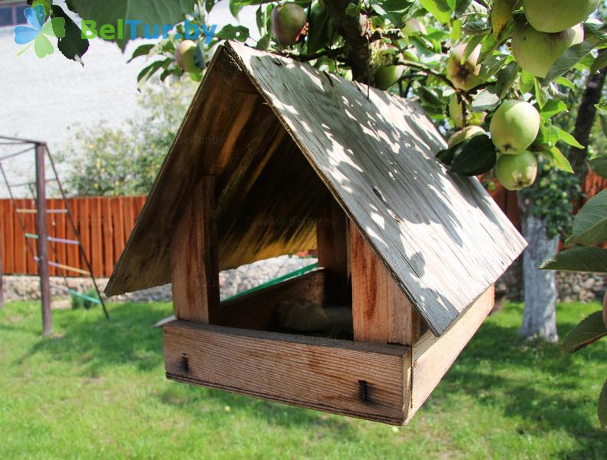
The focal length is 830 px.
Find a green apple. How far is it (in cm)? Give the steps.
Location: (542, 47)
Edges: (513, 54), (583, 36)
Apparent size = sqrt((583 - 513)^2 + (54 - 36)^2) = 72 px
True size: about 6.7 cm
Distance from the camera = focal length * true size / apparent size = 830 * 6.7 / 72 = 77.2 cm
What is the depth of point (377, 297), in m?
0.826
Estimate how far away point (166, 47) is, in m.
0.986
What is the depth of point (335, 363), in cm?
83.2
